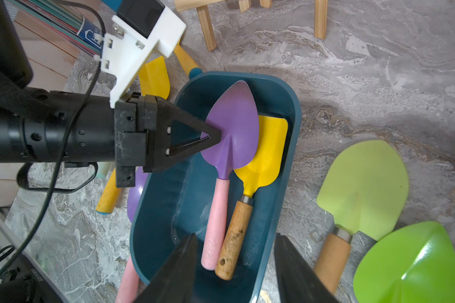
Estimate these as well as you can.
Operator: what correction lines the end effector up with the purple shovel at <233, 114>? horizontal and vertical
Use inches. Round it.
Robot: left 0, up 1
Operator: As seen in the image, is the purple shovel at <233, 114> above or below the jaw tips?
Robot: above
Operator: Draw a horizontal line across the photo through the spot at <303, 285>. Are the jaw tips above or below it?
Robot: above
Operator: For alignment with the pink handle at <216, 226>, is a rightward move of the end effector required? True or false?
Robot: false
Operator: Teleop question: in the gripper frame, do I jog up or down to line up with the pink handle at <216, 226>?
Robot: down
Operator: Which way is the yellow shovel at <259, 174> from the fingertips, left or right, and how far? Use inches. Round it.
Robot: right 1
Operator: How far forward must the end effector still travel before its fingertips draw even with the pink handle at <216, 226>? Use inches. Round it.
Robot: 3
